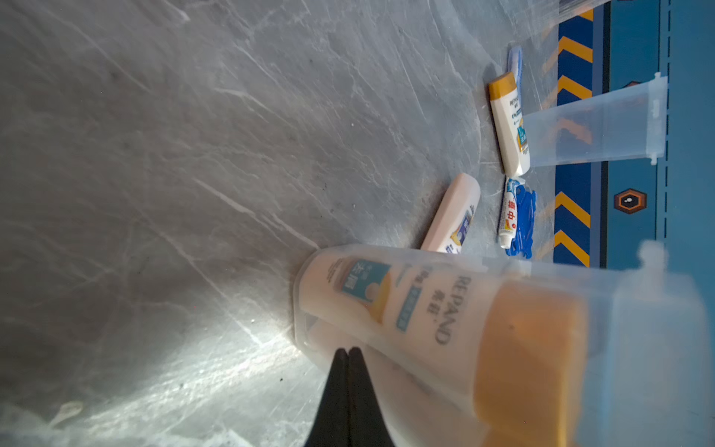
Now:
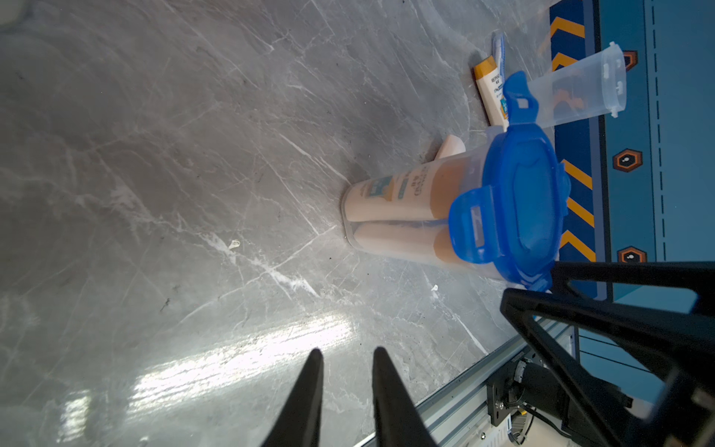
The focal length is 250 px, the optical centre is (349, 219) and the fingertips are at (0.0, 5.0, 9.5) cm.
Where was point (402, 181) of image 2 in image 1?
[408, 291]
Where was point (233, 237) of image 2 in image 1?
[66, 397]
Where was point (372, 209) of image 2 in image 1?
[344, 317]
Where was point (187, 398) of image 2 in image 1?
out of view
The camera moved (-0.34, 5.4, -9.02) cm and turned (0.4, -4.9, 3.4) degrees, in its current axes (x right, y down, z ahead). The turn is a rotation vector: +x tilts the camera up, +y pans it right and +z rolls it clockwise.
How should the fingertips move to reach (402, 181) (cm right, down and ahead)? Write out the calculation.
In image 1: (408, 291)
Lens distortion: small
With the camera's turn undone = (408, 291) rotated by (-0.4, 4.9, -3.4) degrees = (436, 290)
Parallax in y = 290 − 181 = 109 px
Pixels from centre = 290 − 219 = 71 px
Depth = (focal length × move down − pixels from centre × move ahead) ÷ parallax = (250 × 5.4 − 71 × (-9.02)) ÷ 109 = (1350 − (-640.42)) ÷ 109 = 1990.42 ÷ 109 = 18.3 cm
Right of the camera ≈ 3.9 cm
Down from the camera ≈ -2.6 cm
From the fingertips = (right, down, depth) − fingertips = (3.9, -2.6, 18.3) − (0.0, 5.0, 9.5) = (3.9, -7.6, 8.8) cm
Would closing now pinch that exact spot? no
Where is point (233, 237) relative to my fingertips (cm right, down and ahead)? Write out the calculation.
In image 1: (66, 397)
Lens distortion: small
With the camera's turn undone = (66, 397) rotated by (-0.4, 4.9, -3.4) degrees = (119, 399)
Parallax in y = 399 − 237 = 162 px
Pixels from centre = 399 − 219 = 180 px
Depth = (focal length × move down − pixels from centre × move ahead) ÷ parallax = (250 × 5.4 − 180 × (-9.02)) ÷ 162 = (1350 − (-1623.6)) ÷ 162 = 2973.6 ÷ 162 = 18.4 cm
Right of the camera = (x − centre x) × depth ÷ focal length = (233 − 349) × 18.4 ÷ 250 = -8.5 cm
Down from the camera = (y − centre y) × depth ÷ focal length = (237 − 219) × 18.4 ÷ 250 = 1.3 cm
From the fingertips = (right, down, depth) − fingertips = (-8.5, 1.3, 18.4) − (0.0, 5.0, 9.5) = (-8.5, -3.7, 8.9) cm
Would closing now pinch that exact spot? no
